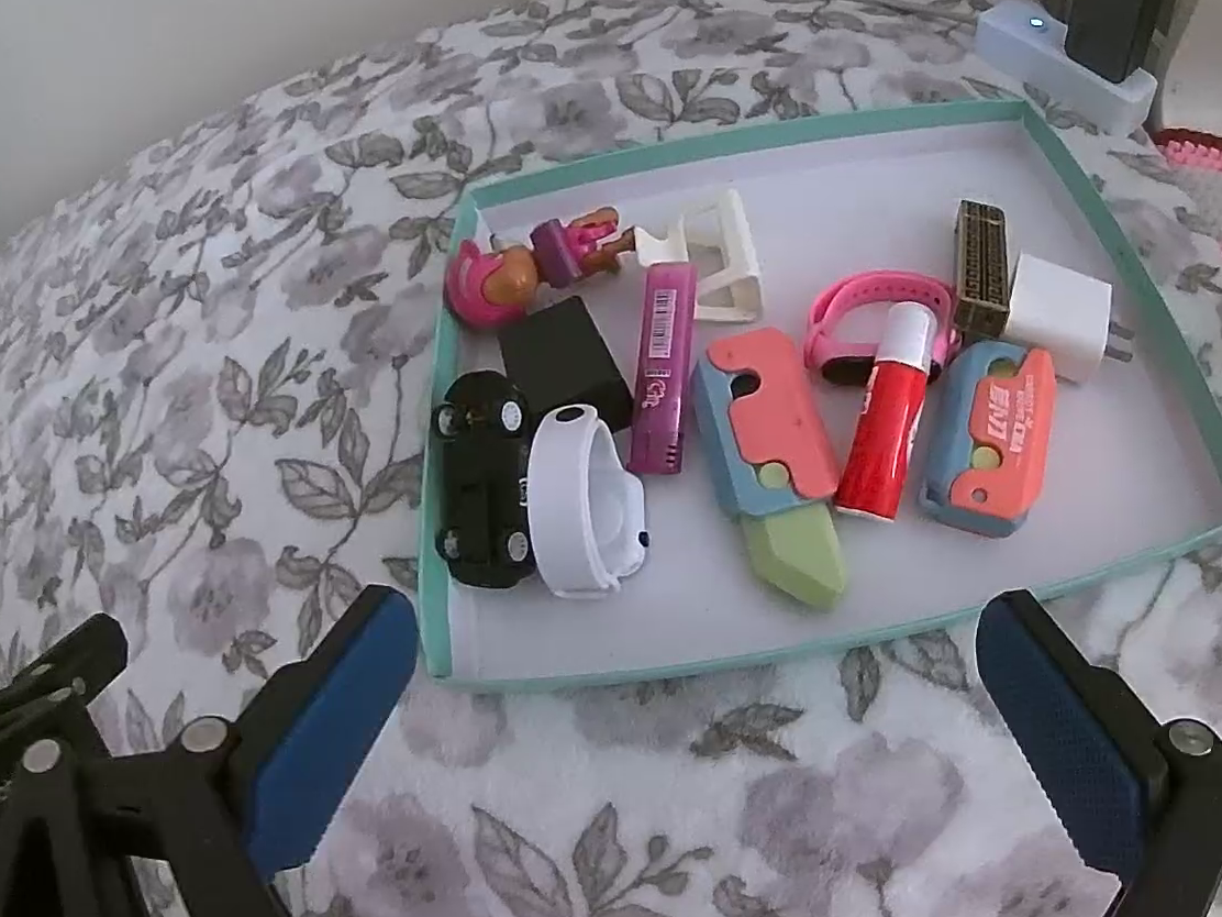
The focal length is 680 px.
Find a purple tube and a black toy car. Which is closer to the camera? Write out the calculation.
Purple tube: at (669, 290), depth ~ 24.6 cm
Black toy car: at (480, 419), depth ~ 22.1 cm
Compare the depths: 22.1 < 24.6
Closer to the camera: black toy car
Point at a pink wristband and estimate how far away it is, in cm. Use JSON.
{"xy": [846, 365], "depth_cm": 23.8}
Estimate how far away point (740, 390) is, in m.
0.24
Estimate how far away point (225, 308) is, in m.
0.34
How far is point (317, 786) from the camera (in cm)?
6.8
